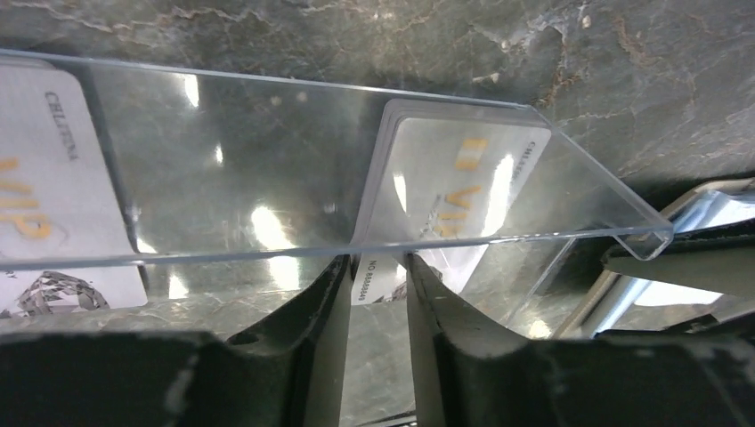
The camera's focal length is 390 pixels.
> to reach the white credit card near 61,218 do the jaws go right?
no
